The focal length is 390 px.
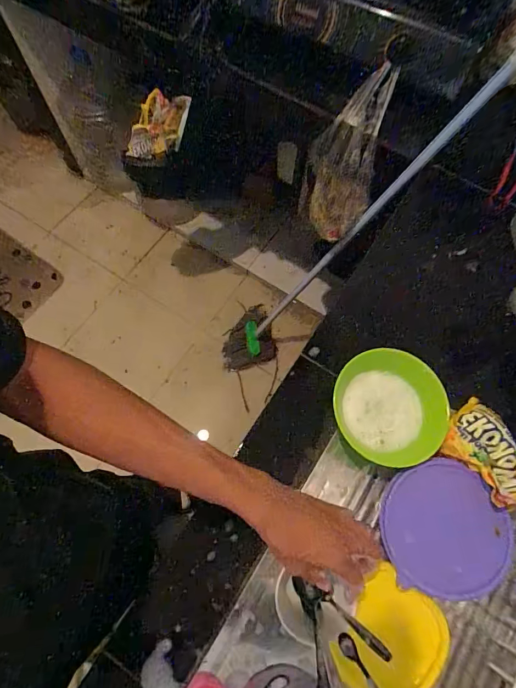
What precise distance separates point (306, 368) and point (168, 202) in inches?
45.19

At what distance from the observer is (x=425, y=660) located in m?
0.453

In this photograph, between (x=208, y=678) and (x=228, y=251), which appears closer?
(x=208, y=678)

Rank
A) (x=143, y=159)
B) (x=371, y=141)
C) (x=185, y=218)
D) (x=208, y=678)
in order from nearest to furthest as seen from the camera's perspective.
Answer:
1. (x=208, y=678)
2. (x=371, y=141)
3. (x=143, y=159)
4. (x=185, y=218)

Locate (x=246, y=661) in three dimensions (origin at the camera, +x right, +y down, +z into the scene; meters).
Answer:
(-0.014, 0.380, 0.461)

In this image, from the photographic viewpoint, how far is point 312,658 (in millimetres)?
462

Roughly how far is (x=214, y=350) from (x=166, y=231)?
1.734ft

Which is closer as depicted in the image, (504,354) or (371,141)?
(504,354)

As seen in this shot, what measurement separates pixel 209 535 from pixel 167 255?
125.6 cm

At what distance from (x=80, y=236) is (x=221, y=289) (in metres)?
0.621

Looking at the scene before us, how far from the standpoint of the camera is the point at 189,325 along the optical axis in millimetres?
1502

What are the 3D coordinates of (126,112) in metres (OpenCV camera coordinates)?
(-0.333, -0.587, 0.976)

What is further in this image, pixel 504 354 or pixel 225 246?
pixel 225 246

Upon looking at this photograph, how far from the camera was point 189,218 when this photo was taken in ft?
4.968

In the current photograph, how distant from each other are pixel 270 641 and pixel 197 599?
101 millimetres

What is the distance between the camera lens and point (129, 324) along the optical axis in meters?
1.509

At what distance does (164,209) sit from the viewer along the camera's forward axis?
1515 mm

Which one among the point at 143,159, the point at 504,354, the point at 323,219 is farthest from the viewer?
the point at 143,159

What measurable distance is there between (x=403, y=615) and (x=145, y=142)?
1.099 metres

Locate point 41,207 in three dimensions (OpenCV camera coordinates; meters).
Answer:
(-0.940, -0.593, 1.678)

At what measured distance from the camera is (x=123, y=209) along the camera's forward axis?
1562 mm

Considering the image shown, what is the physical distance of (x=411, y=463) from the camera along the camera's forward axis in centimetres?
47.8

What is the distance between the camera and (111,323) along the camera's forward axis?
4.927 ft
